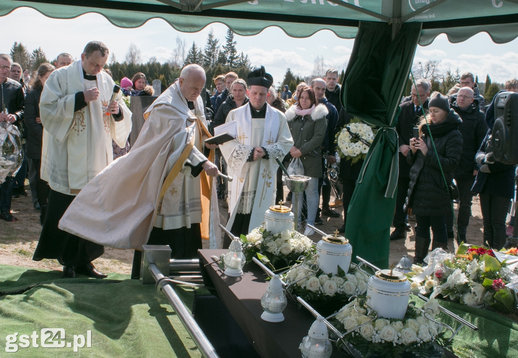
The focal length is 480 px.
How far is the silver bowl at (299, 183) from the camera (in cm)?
385.9
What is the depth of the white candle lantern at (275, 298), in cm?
240.0
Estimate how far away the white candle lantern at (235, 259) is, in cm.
313.5
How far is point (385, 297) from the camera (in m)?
2.08
